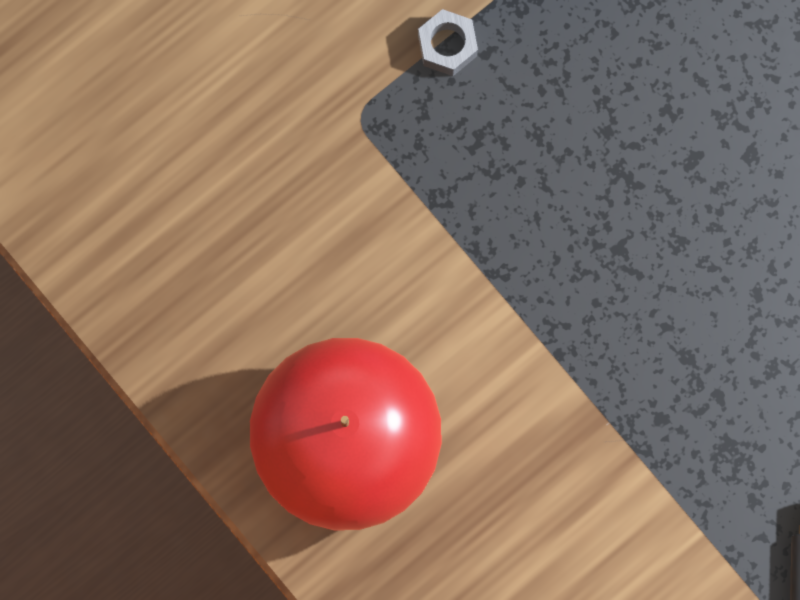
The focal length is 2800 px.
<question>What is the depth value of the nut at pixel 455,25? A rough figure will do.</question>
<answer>0.99 m from the camera.</answer>
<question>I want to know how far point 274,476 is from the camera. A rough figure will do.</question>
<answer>0.93 m, roughly.</answer>
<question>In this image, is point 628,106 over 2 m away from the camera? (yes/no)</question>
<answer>No.</answer>
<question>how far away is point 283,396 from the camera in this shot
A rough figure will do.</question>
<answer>Maybe 0.93 m.</answer>
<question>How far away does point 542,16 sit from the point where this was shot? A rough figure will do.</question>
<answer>1.00 m from the camera.</answer>
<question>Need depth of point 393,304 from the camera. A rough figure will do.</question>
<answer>Maybe 0.98 m.</answer>
